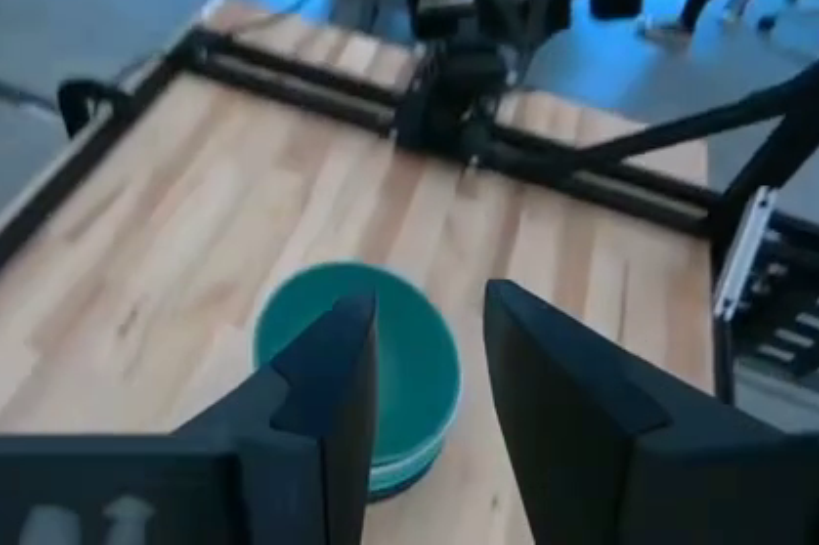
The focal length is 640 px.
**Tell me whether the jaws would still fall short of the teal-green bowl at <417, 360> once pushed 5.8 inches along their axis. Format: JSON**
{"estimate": true}

